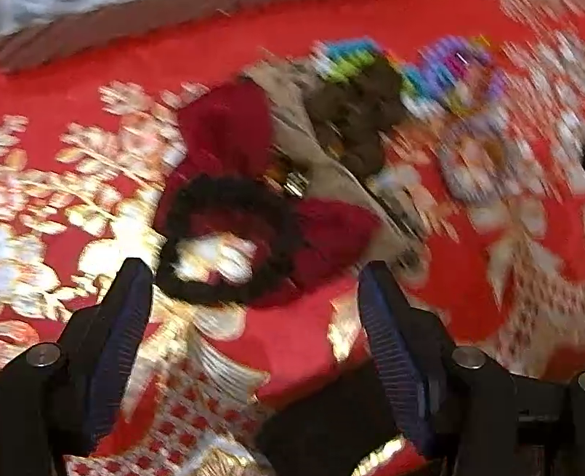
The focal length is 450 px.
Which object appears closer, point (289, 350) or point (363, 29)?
point (289, 350)

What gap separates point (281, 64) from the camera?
0.700ft

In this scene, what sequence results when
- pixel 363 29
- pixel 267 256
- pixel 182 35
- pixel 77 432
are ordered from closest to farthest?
pixel 77 432 → pixel 267 256 → pixel 182 35 → pixel 363 29

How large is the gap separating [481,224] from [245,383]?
16.2cm

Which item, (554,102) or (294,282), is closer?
(294,282)

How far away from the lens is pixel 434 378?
79 mm

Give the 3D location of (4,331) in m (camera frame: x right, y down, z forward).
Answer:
(-0.135, 0.050, 0.180)

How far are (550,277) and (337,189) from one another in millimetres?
162

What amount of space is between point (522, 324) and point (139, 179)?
0.759ft

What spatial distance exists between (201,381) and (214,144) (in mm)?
110

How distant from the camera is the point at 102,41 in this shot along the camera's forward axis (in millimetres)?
218

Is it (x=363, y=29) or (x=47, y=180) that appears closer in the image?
(x=47, y=180)

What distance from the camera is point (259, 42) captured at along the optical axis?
24.9 cm

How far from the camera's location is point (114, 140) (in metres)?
0.215

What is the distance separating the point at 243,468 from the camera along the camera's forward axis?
0.627ft

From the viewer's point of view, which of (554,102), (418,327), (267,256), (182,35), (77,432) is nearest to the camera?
(77,432)

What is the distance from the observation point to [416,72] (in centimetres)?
26.0

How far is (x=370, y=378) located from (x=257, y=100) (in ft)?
0.457

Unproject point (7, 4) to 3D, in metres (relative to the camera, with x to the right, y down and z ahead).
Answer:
(-0.151, -0.119, 0.178)

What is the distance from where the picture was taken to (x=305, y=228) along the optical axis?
19.7 centimetres

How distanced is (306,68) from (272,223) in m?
0.092

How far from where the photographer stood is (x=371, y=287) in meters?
0.112

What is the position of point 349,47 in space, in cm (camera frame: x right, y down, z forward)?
(3.6, -11.4, 25.3)
